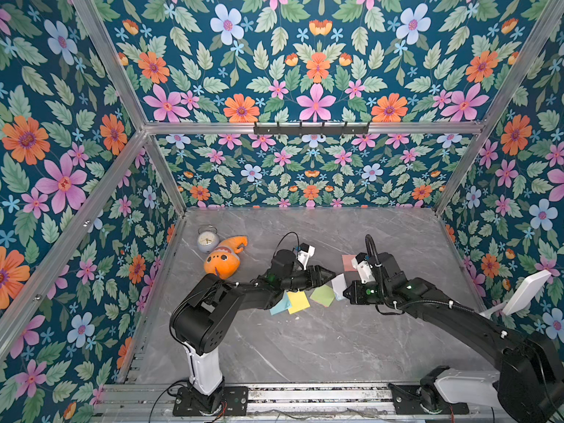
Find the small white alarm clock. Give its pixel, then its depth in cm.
(208, 240), 106.4 cm
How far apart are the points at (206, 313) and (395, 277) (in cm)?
43.8
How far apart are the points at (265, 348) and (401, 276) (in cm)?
48.0
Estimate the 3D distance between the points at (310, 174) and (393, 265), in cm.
60.0
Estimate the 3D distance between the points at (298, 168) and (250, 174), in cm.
20.4
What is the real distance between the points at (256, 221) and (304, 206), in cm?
23.7
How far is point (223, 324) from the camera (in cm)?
48.9
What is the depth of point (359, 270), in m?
0.780
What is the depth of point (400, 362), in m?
0.824
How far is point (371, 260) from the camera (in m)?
0.688
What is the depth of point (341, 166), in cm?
109.8
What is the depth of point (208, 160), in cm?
106.6
